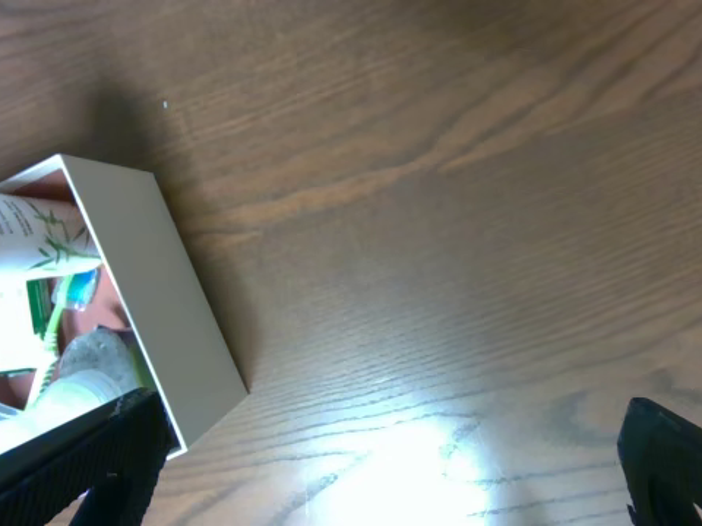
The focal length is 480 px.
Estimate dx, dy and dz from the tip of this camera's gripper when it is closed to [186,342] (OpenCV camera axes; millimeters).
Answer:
(-116, 19, 231)

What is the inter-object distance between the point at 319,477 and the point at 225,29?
34.6cm

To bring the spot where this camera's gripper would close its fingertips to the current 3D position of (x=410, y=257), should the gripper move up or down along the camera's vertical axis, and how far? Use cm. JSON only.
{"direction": "up", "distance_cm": 3.8}

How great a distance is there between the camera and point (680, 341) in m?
0.312

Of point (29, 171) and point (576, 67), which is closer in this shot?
point (29, 171)

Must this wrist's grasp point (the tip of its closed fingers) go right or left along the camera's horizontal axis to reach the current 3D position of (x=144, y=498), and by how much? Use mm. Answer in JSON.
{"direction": "left", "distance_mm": 47}

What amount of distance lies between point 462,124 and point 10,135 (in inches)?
14.06

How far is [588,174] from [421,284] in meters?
0.139

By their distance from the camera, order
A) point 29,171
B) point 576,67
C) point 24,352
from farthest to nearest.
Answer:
1. point 24,352
2. point 576,67
3. point 29,171

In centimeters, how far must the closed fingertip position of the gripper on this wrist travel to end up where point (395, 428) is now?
27.5

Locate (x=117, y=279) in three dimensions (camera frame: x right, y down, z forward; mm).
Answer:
(-136, 10, 288)

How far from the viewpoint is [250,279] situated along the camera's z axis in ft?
1.206

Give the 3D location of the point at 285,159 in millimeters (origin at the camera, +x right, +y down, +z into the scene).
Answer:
(-47, -77, 357)

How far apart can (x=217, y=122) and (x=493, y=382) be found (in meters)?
0.282

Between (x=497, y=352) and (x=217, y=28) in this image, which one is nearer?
(x=497, y=352)

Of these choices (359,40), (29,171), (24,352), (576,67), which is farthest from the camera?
(24,352)

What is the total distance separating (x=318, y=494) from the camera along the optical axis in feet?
1.207

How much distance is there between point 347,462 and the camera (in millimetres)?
362

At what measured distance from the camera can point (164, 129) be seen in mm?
373

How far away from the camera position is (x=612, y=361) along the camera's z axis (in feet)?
1.055

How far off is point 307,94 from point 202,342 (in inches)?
7.66

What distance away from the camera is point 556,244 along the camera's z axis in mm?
324

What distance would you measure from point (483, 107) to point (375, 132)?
7.9 cm

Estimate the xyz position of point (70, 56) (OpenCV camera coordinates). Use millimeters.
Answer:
(-218, -162, 384)

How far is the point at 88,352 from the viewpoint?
27.9cm

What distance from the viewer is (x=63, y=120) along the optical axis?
388 mm

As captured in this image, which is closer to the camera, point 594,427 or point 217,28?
point 594,427
